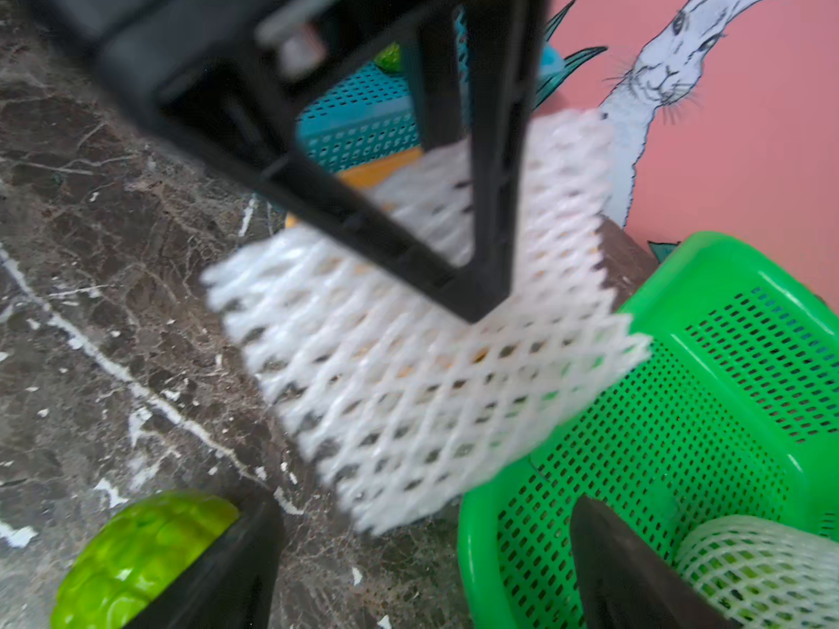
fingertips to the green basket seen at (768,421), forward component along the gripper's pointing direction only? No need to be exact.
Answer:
20 centimetres
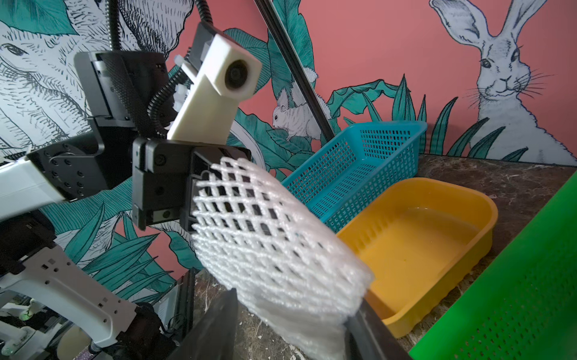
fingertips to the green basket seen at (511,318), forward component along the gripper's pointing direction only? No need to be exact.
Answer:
5 centimetres
